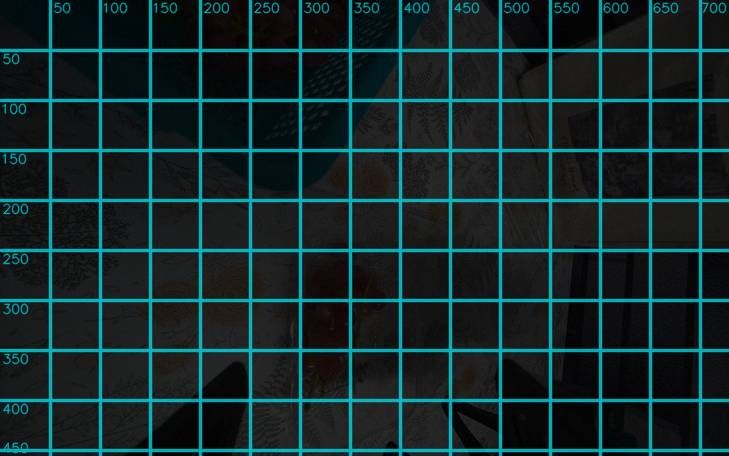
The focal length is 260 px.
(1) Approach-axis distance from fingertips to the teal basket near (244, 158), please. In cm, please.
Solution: 5.9 cm
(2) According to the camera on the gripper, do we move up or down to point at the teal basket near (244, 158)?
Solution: up
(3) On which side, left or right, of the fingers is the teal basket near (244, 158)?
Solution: left
